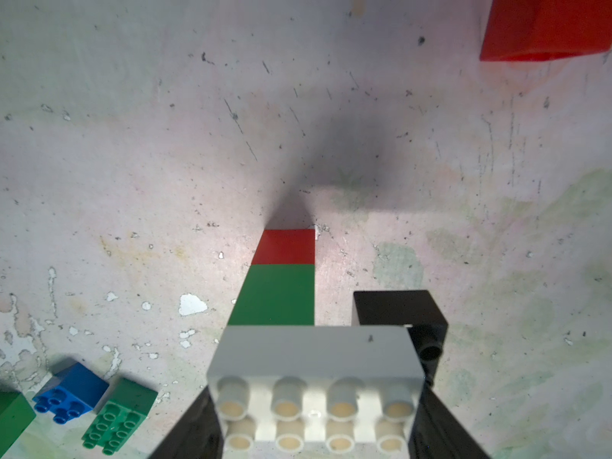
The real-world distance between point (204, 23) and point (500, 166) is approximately 170mm.
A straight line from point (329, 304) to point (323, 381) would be 122mm long.
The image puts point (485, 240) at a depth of 167mm.
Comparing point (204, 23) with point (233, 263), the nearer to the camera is point (204, 23).
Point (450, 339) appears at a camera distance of 202mm.
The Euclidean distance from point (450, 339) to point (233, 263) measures 177mm.
